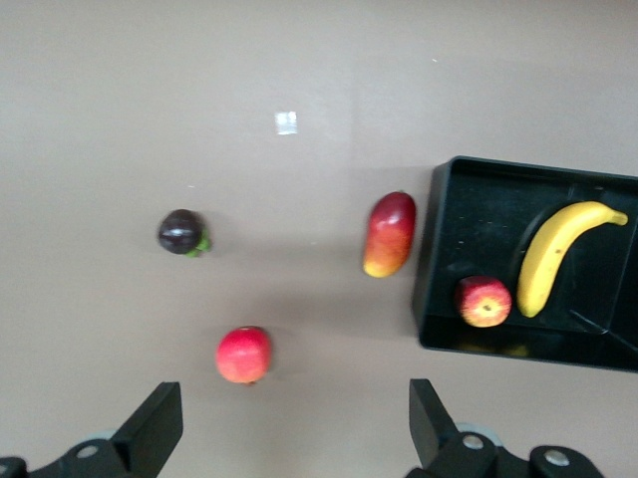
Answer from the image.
The sideways correction needed to align the end effector with the apple at (x=481, y=298) is twenty-two centimetres right.
The picture puts the apple at (x=481, y=298) at a depth of fifty-one centimetres.
